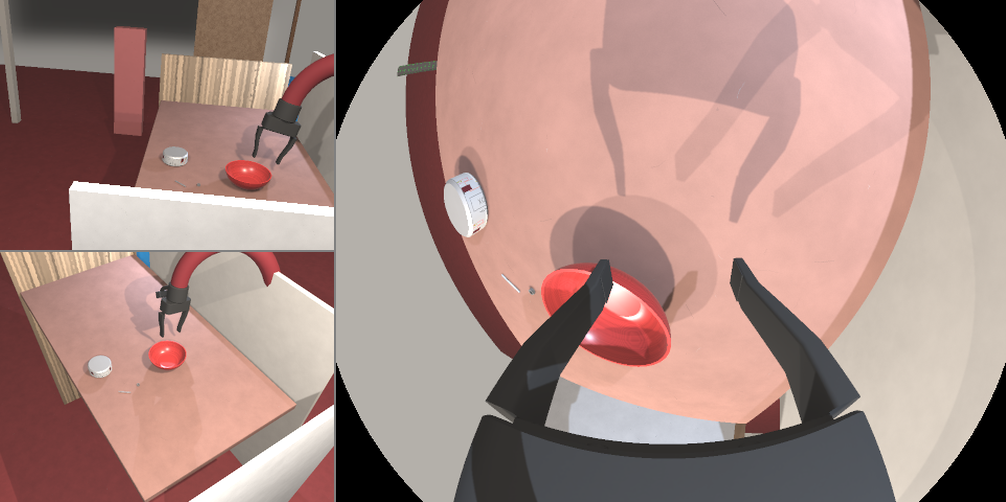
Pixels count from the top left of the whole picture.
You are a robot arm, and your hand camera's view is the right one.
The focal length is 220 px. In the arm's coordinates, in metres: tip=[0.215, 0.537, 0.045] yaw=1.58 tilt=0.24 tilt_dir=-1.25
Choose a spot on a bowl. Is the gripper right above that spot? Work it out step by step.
Bowl: at (619, 319)
Going straight down, the gripper lands at: (684, 237)
Error right in the picture ≈ -0.073 m
Error up in the picture ≈ -0.114 m
Picture right, in the arm's axes = (cos(yaw), sin(yaw)) = (cos(1.58), sin(1.58)) = (-0.009, 1.000)
Picture up, in the arm's axes = (-sin(yaw), cos(yaw)) = (-1.000, -0.009)
Move = error right × picture right + error up × picture up = -0.073 × (-0.009, 1.000) + (-0.114) × (-1.000, -0.009) = (0.115, -0.072) m
Target = tip + move = (0.215, 0.537) + (0.115, -0.072) = (0.330, 0.465) m
Distance to move = √(0.115² + (-0.072)²) = 0.136 m
Lined up (within 0.02 m)? 0.136 ≥ 0.02, so no
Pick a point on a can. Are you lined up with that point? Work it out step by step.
Can: at (466, 204)
Going straight down, the gripper lands at: (684, 237)
Error right in the picture ≈ -0.252 m
Error up in the picture ≈ 0.038 m
Picture right, in the arm's axes = (cos(yaw), sin(yaw)) = (cos(1.58), sin(1.58)) = (-0.009, 1.000)
Picture up, in the arm's axes = (-sin(yaw), cos(yaw)) = (-1.000, -0.009)
Move = error right × picture right + error up × picture up = -0.252 × (-0.009, 1.000) + 0.038 × (-1.000, -0.009) = (-0.036, -0.252) m
Target = tip + move = (0.215, 0.537) + (-0.036, -0.252) = (0.179, 0.285) m
Distance to move = √((-0.036)² + (-0.252)²) = 0.255 m
Lined up (within 0.02 m)? 0.255 ≥ 0.02, so no
